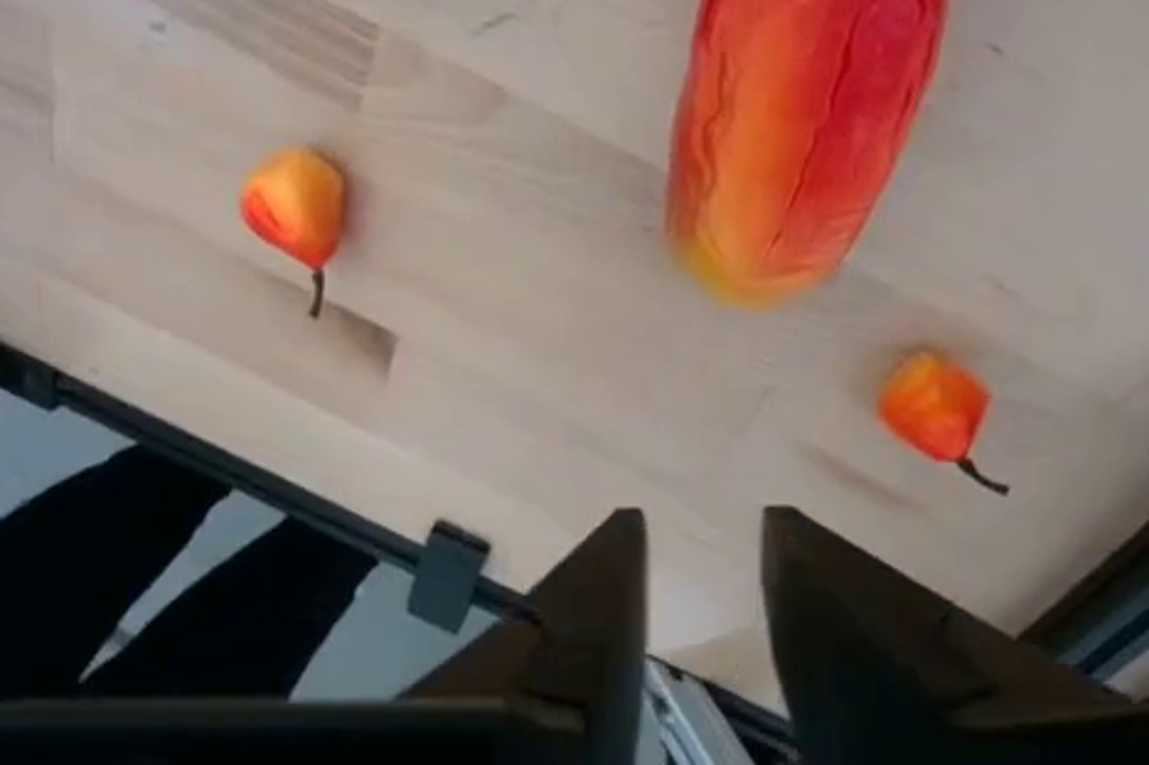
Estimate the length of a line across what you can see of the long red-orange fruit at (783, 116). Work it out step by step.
True span ≈ 4.9 cm
Endpoints: (680, 96), (906, 141)
Span in pixels = sqrt((906 - 680)^2 + (141 - 96)^2) = 230 px
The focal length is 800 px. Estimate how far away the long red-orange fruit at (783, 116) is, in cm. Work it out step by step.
Depth = focal length * true span / span in pixels = 800 * 4.9 / 230 = 17.0 cm
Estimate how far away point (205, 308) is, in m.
0.29
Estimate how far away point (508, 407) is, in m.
0.28
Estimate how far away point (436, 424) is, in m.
0.30
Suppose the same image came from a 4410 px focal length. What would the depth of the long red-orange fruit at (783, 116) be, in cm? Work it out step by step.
Depth = focal length * true span / span in pixels = 4410 * 4.9 / 230 = 94.0 cm
